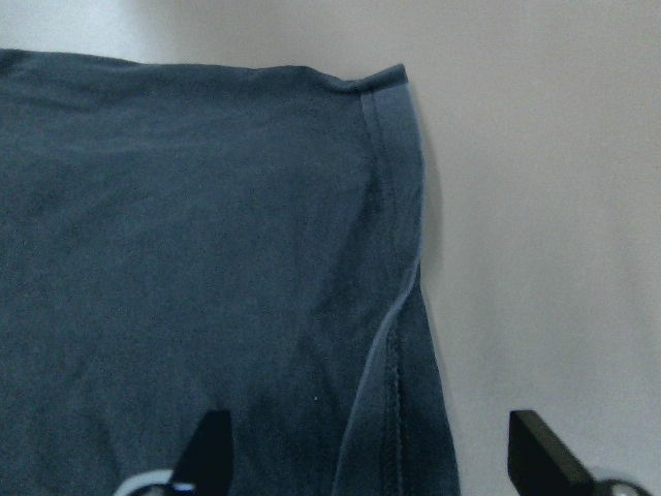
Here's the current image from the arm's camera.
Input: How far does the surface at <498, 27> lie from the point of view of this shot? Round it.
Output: 12 inches.
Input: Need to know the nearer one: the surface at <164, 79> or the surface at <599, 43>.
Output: The surface at <164, 79>.
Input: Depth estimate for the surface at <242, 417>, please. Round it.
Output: 7 inches.
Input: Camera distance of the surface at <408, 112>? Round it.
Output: 10 inches.
